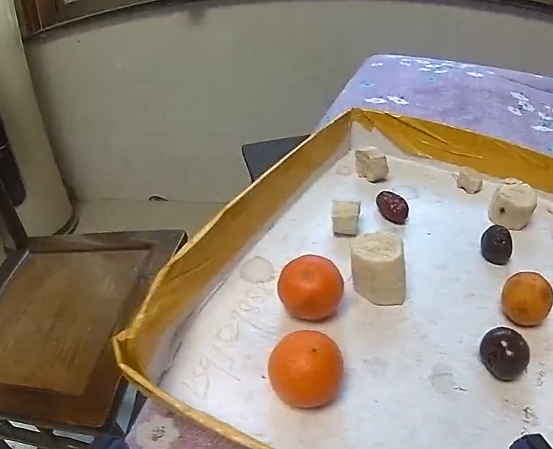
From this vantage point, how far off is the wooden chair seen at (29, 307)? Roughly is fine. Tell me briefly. About 708 millimetres.
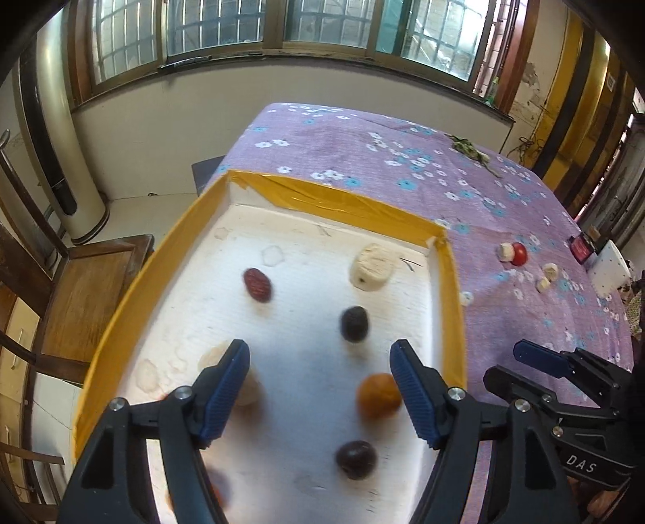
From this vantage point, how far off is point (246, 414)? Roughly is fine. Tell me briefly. About 138 millimetres.
